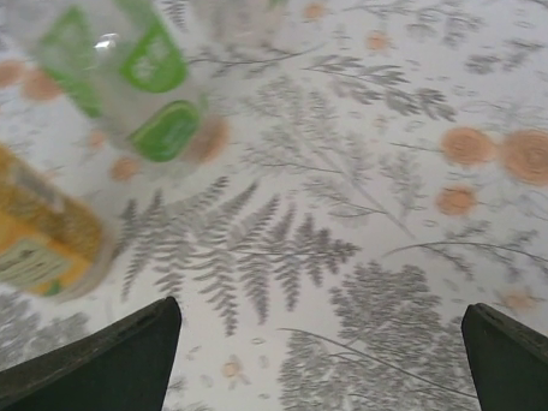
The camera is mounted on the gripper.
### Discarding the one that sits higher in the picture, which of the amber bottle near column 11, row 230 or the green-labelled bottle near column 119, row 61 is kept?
the amber bottle

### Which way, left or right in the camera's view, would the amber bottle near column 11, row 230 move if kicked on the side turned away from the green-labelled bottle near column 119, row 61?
right

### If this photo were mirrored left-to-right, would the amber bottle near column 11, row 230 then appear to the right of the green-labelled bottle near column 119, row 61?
yes

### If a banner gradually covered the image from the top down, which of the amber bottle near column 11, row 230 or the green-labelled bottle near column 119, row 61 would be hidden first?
the green-labelled bottle

